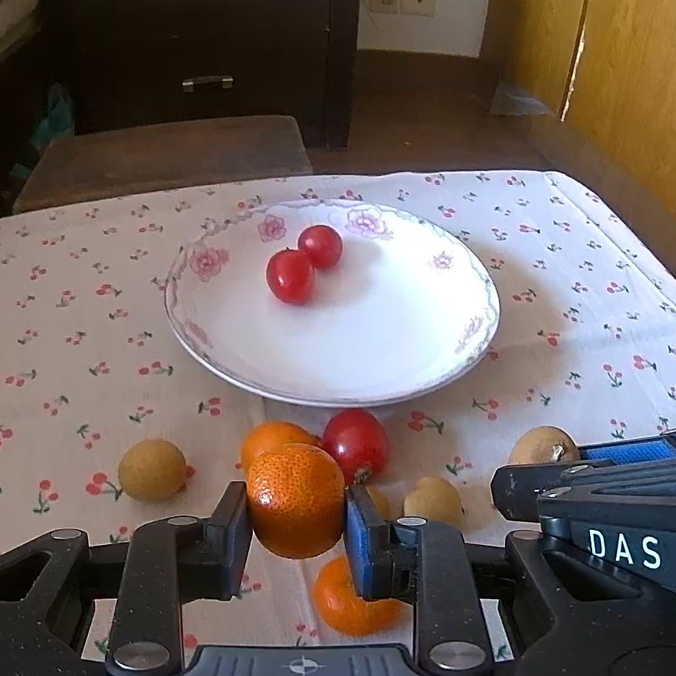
Prompt: Quick check: width of the beige round fruit at (x=151, y=472) (centimetres)? No need to be exact.
Response: 3 centimetres

Prompt: Depth reading at the white flowered plate (centimetres)? No need to be exact.
Response: 32 centimetres

Prompt: Any idea how far the red tomato at (x=354, y=437) is from the beige round fruit at (x=151, y=472) (centimetres)? No need to be exact.
Response: 9 centimetres

Prompt: Compare the depth of the red tomato at (x=354, y=437) and the dark dresser; which is closer to the camera?
Response: the red tomato

Prompt: please estimate depth for the beige round fruit at (x=151, y=472)
Measure in centimetres. No need to be exact.
Response: 22 centimetres

